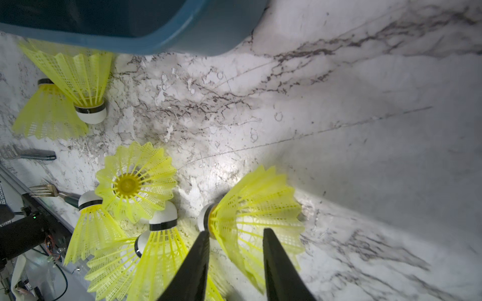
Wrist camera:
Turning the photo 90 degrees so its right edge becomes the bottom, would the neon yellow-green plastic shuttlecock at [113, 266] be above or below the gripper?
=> above
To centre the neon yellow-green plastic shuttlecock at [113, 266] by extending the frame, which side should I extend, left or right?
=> left
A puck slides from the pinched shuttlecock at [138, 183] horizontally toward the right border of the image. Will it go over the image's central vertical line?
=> yes
